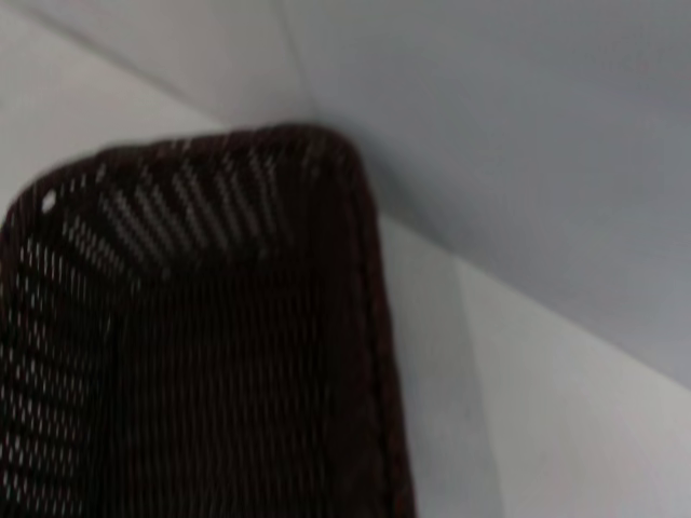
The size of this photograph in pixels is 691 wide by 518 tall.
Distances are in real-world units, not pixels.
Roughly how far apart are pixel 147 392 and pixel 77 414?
0.142 feet

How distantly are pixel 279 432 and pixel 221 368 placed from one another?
2.37 inches

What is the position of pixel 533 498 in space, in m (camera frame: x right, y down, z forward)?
(0.101, 0.132, 0.367)

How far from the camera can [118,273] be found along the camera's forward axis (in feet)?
1.534

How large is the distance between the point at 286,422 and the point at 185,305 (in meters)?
0.117

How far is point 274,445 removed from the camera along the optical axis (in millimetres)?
402

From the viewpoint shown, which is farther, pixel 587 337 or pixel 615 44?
pixel 587 337

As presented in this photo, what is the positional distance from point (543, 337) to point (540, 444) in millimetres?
66

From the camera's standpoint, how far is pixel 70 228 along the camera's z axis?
424 millimetres

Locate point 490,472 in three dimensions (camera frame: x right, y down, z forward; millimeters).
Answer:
(79, 122, 378)

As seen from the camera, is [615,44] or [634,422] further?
[634,422]

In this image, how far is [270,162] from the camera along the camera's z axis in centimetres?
40.7

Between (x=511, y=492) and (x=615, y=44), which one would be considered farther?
(x=511, y=492)

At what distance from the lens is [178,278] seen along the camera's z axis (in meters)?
0.475

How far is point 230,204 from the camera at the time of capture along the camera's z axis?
43.5 cm

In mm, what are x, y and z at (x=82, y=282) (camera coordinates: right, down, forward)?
(-182, 15, 443)

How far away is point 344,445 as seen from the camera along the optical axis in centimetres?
36.4

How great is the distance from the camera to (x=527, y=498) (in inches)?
14.49

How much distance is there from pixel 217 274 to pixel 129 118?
0.194 metres

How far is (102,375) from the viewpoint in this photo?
44.0 centimetres

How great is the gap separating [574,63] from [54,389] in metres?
0.340
